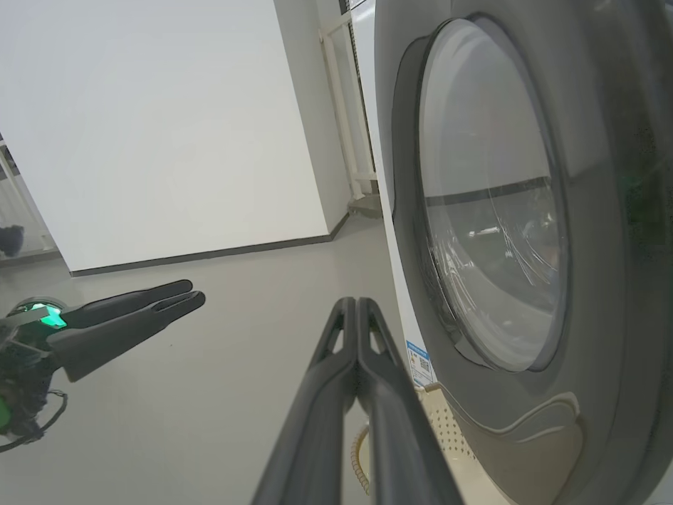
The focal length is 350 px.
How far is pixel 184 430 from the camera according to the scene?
2.530 ft

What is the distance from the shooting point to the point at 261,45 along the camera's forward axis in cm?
136.2

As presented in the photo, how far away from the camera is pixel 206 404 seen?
32.67 inches

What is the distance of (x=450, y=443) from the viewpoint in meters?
0.545

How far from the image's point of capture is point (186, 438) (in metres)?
0.749

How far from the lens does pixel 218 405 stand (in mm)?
824
